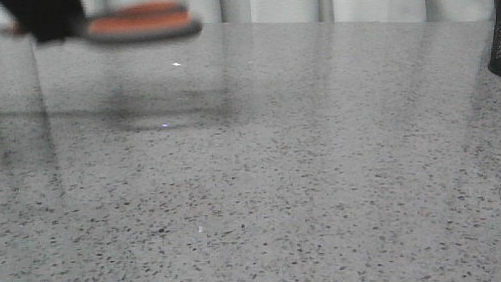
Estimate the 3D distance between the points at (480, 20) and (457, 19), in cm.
3.3
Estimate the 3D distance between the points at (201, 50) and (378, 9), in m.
0.251
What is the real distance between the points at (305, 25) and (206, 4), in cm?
13.6
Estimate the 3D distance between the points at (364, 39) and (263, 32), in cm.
14.0
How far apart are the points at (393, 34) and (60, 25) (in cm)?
45.1
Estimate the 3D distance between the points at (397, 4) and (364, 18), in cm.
4.9
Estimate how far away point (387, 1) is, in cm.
65.7
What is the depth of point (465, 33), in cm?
71.9
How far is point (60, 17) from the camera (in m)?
0.325
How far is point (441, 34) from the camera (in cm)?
72.1
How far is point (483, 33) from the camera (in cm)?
71.3
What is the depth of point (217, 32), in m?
0.681
